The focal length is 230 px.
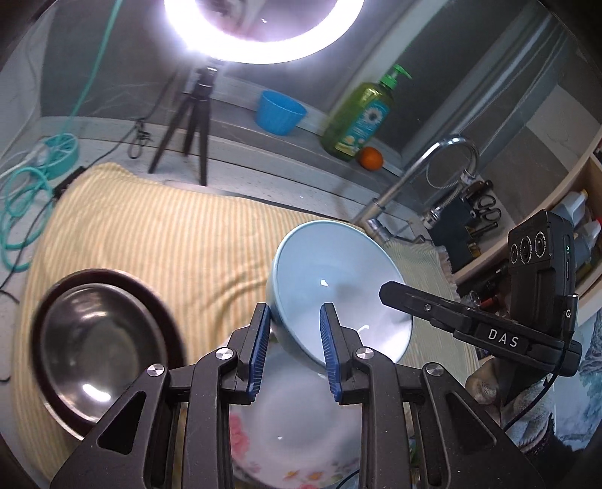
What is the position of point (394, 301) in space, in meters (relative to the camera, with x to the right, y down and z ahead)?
(0.068, 0.037, 0.151)

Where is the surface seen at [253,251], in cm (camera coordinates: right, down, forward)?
(-6.2, 0.3, 31.7)

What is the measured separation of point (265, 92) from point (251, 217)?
0.30 meters

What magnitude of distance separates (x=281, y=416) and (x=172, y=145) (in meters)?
0.49

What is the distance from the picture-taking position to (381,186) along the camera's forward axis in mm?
612

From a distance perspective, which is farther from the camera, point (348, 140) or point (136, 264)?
point (348, 140)

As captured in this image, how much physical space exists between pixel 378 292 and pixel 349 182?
0.46 m

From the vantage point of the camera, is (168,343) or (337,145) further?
(337,145)

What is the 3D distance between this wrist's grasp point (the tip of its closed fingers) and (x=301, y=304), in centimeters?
2.1

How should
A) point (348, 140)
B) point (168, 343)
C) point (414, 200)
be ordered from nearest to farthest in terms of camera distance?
point (168, 343) → point (348, 140) → point (414, 200)

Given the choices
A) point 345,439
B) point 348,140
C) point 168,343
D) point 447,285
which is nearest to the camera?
point 168,343

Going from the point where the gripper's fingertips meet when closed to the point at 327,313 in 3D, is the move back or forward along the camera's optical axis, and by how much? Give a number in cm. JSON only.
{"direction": "back", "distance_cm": 2.1}

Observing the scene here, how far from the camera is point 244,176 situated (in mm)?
455

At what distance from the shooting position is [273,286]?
0.390 ft

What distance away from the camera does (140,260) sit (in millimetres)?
225

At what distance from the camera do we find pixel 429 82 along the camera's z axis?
18.78 inches

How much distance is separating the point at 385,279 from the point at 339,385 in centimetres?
12.1

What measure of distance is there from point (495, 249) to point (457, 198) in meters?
0.23

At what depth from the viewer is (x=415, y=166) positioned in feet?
1.23

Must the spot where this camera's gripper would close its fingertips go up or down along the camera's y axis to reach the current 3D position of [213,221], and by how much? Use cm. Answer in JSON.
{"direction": "up", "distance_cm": 7.4}

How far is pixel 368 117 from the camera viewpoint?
437 millimetres

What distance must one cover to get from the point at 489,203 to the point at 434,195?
0.682ft

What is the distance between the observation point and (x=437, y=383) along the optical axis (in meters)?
0.06

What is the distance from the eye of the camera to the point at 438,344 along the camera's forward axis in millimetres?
415

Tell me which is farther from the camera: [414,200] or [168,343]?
[414,200]

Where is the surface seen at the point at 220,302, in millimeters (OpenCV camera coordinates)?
(-88, 60, 248)

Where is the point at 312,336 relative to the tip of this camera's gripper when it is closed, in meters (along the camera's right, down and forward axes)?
(0.010, 0.022, 0.013)
